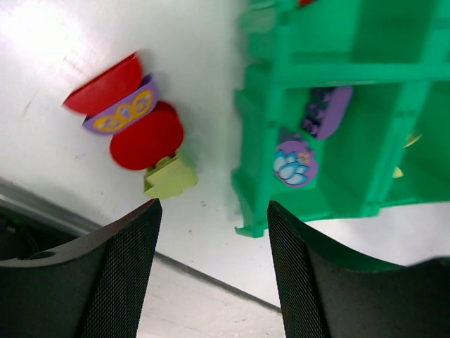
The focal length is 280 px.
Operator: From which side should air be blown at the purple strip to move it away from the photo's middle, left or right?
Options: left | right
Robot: right
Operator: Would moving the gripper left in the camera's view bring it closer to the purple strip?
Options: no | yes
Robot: yes
